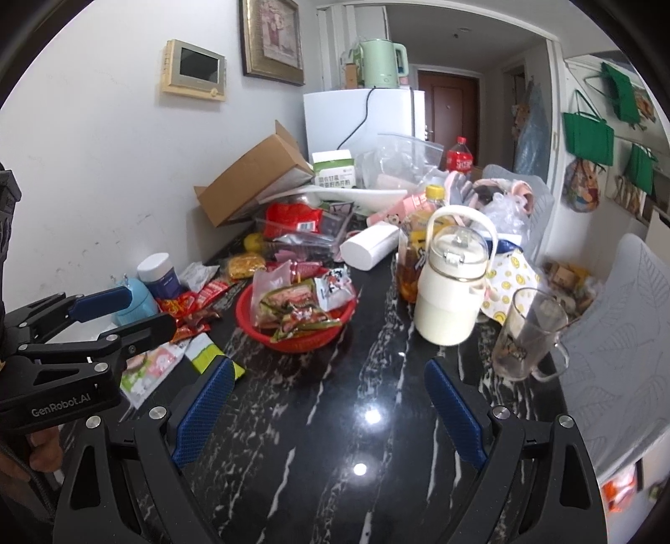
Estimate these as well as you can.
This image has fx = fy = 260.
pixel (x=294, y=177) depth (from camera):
22.4 inches
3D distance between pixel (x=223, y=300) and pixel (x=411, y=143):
22.8 inches
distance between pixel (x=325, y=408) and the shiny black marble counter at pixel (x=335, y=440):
1.7 inches
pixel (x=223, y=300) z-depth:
18.8 inches
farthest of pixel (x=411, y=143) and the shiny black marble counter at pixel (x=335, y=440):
pixel (x=411, y=143)
